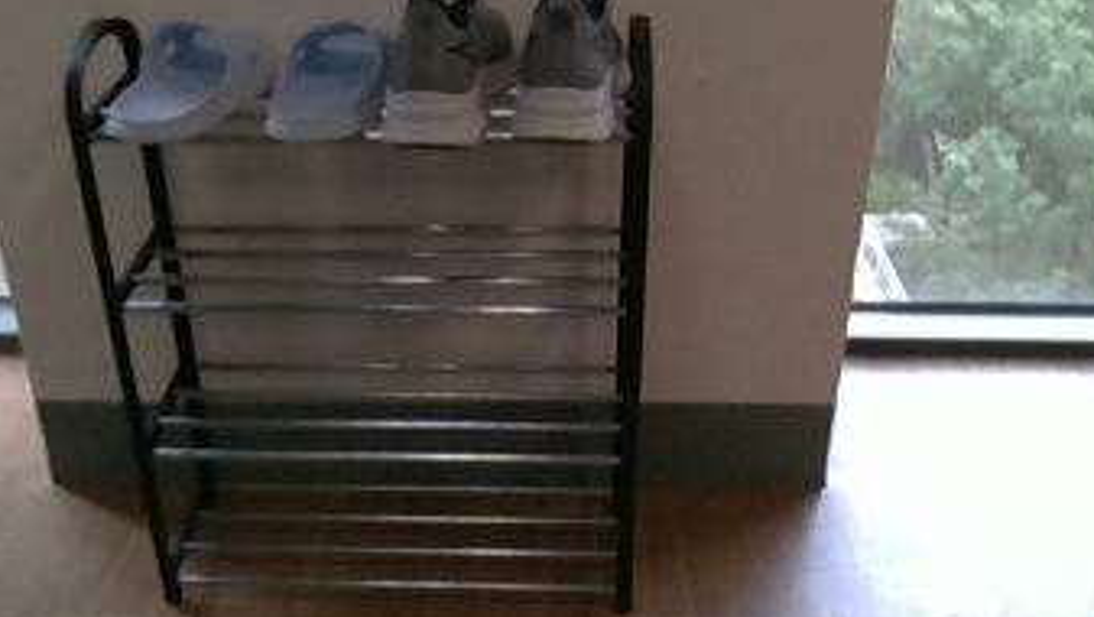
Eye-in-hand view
Could you tell me whether the sandals would fit into a gap 29 cm wide?
(a) No (b) Yes

(b)

Tell me how far into the scene the sandals sits, measured from the camera.
(a) 74 cm (b) 123 cm

(b)

